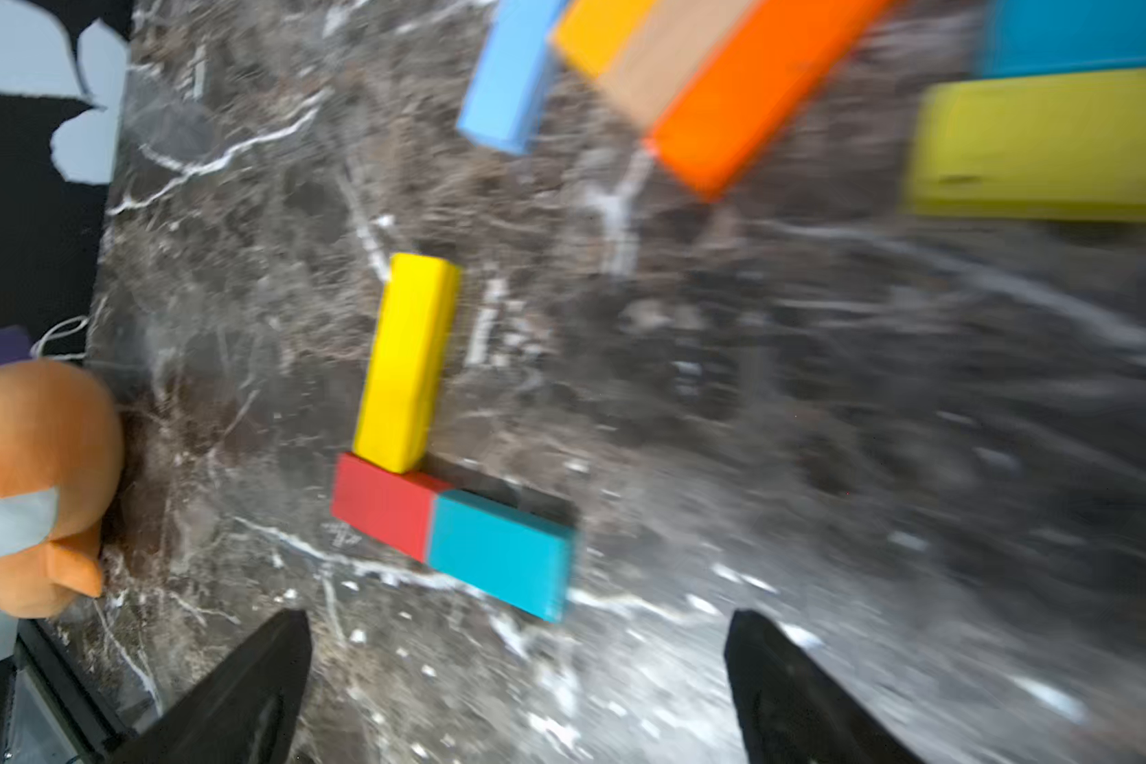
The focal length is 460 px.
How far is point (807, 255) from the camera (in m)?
0.146
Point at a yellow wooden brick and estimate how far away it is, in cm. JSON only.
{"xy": [578, 35], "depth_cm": 17.4}
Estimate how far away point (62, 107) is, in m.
0.418
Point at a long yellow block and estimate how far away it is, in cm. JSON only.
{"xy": [418, 307], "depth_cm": 20.5}
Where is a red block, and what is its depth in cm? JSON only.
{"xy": [381, 501], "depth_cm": 20.9}
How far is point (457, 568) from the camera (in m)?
0.186
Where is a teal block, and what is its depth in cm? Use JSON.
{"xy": [505, 550], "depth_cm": 17.6}
